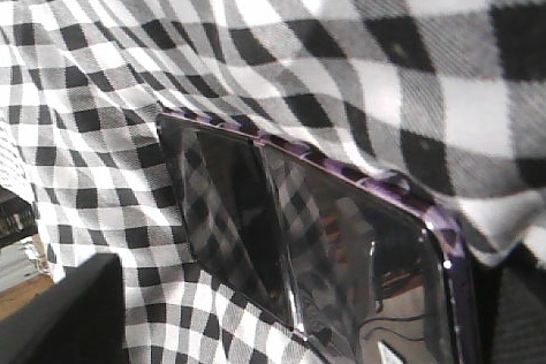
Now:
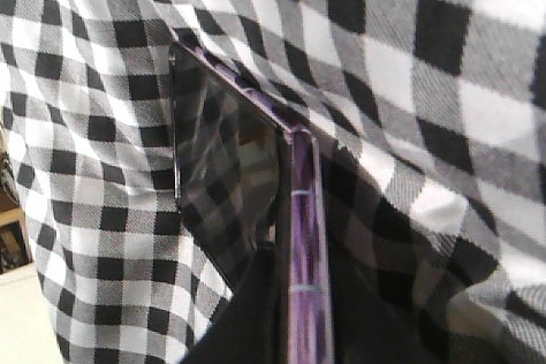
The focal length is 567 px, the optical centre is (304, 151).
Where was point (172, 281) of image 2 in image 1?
[167, 319]
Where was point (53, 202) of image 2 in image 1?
[64, 267]
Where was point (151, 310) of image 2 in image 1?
[154, 348]
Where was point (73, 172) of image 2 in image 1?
[72, 240]
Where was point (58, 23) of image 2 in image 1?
[49, 122]
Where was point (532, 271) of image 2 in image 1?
moved
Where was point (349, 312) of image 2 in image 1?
on the gripper
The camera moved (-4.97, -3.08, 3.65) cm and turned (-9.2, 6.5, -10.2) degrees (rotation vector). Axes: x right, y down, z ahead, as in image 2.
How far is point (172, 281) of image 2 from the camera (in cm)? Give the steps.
In image 1: (167, 319)
Lens distortion: small
Corrected for the turn = (167, 319) rotated by (9.2, -6.5, 10.2) degrees = (82, 196)
Parallax in x = 82 - 172 = -90 px
Pixels from centre = 82 - 304 = -222 px
Depth = (focal length * move right - pixels from centre * move ahead) / parallax = (567 * (-4.97) - (-222) * 3.65) / (-90) = (-2817.99 - (-810.3)) / (-90) = -2007.69 / (-90) = 22.3 cm
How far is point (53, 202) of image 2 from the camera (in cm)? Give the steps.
In image 1: (64, 267)
Lens distortion: small
Corrected for the turn = (64, 267) rotated by (9.2, -6.5, 10.2) degrees = (-21, 127)
Parallax in y = 127 - 202 = -75 px
Pixels from centre = 127 - 151 = -24 px
Depth = (focal length * move down - pixels from centre * move ahead) / parallax = (567 * (-3.08) - (-24) * 3.65) / (-75) = (-1746.36 - (-87.6)) / (-75) = -1658.76 / (-75) = 22.1 cm
